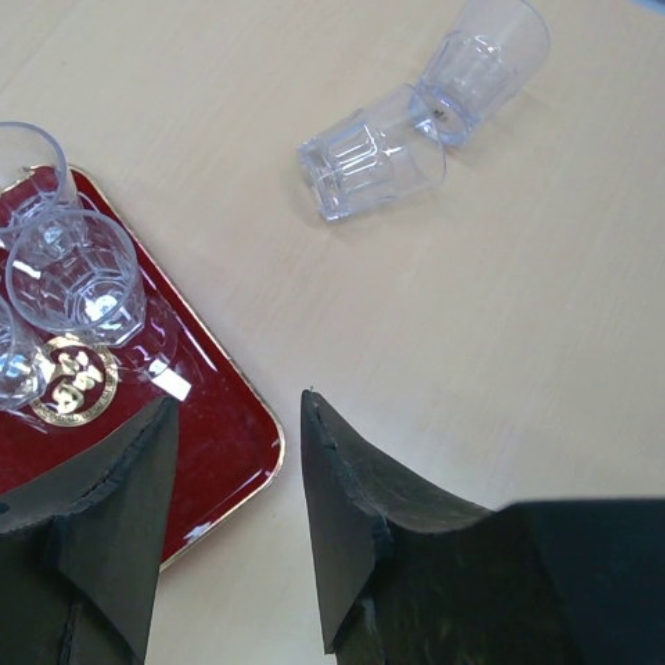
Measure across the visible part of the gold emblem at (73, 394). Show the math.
Actual span ≈ 4.8 cm
Opposite edges: (67, 425), (85, 345)
Apparent span = √((85 − 67)² + (425 − 345)²) = 82 px
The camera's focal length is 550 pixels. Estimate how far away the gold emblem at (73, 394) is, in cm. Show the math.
Depth = focal length × actual span ÷ apparent span = 550 × 4.8 ÷ 82 = 32.2 cm
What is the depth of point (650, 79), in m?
0.38
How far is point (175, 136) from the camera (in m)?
0.37
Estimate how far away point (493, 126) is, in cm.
36.8
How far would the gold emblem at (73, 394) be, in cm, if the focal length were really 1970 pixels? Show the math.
Depth = focal length × actual span ÷ apparent span = 1970 × 4.8 ÷ 82 = 115.3 cm
